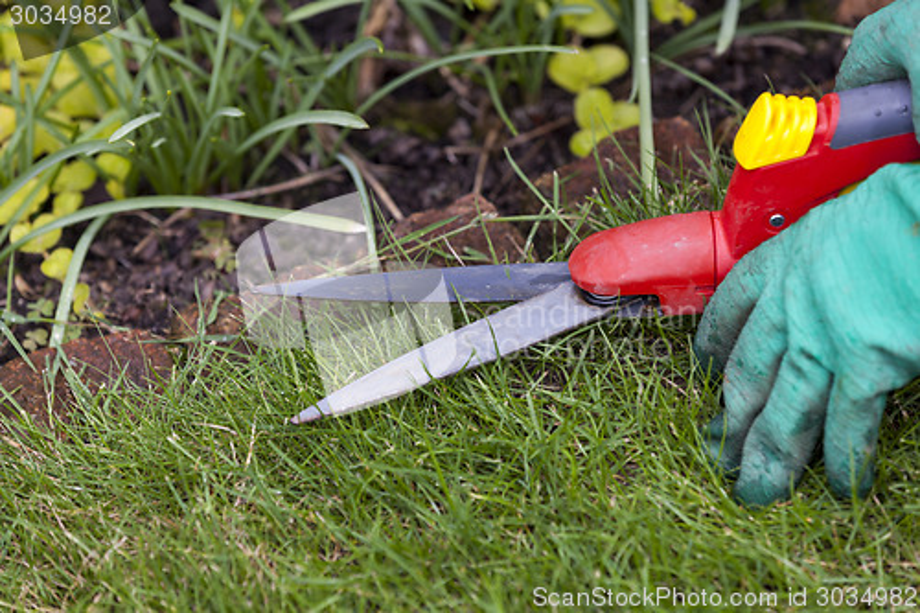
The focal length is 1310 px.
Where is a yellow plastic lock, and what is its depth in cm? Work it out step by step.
Location: (775, 129)
Opposite edges: (736, 159), (814, 102)
Apparent size = √((814 - 736)² + (159 - 102)²) = 97 px
True size ≈ 3.4 cm
Depth = focal length · true size / apparent size = 1310 · 3.4 / 97 = 45.9 cm
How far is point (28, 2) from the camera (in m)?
0.63
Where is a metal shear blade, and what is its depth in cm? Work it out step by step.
Location: (471, 348)
Opposite edges: (295, 418), (644, 297)
Apparent size = √((644 - 295)² + (418 - 297)²) = 369 px
True size ≈ 14.9 cm
Depth = focal length · true size / apparent size = 1310 · 14.9 / 369 = 52.9 cm
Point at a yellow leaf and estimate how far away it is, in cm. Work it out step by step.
Location: (587, 67)
Opposite edges: (549, 74), (628, 57)
Apparent size = √((628 - 549)² + (74 - 57)²) = 81 px
True size ≈ 4.2 cm
Depth = focal length · true size / apparent size = 1310 · 4.2 / 81 = 67.9 cm
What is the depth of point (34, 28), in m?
0.64
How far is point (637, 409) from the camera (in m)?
0.53
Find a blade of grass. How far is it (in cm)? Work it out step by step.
Location: (453, 61)
Opposite edges: (357, 109), (569, 48)
Apparent size = √((569 - 357)² + (109 - 48)²) = 221 px
True size ≈ 11.2 cm
Depth = focal length · true size / apparent size = 1310 · 11.2 / 221 = 66.4 cm
